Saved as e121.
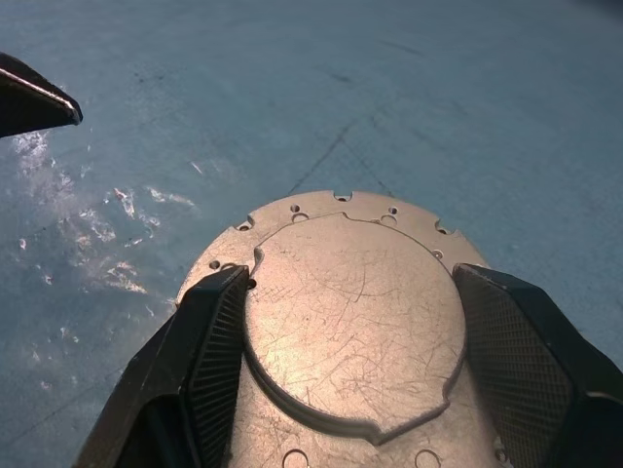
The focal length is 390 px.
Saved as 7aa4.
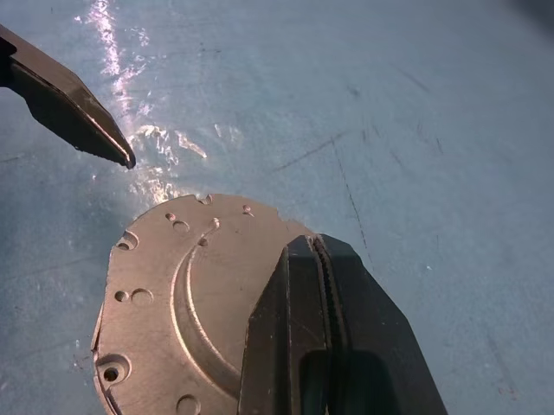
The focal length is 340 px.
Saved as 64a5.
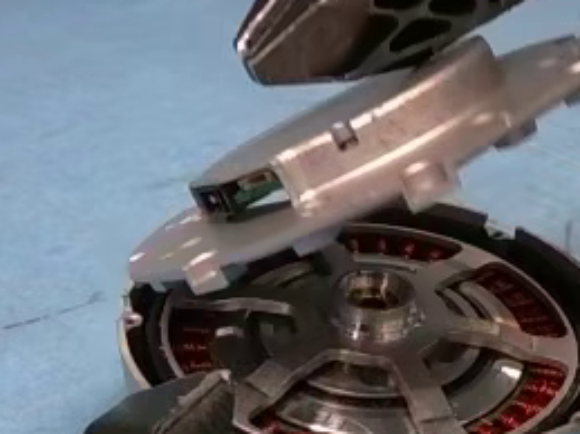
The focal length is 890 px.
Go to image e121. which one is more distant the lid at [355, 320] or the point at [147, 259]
point at [147, 259]

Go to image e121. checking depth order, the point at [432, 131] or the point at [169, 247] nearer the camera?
point at [169, 247]

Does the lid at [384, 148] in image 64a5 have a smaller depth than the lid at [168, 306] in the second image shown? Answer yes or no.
No.

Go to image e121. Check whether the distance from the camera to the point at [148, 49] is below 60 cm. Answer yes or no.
Yes.

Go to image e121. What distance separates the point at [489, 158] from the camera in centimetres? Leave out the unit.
20.4

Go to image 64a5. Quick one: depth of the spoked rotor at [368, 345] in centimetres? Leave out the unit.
16.0

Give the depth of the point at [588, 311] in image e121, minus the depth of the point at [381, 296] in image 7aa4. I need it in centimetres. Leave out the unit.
8.3

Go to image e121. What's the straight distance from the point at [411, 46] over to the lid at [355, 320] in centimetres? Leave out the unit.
24.0

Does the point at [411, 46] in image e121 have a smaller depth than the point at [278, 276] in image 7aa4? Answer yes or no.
No.

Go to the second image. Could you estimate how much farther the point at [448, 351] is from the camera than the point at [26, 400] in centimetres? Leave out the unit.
3.9

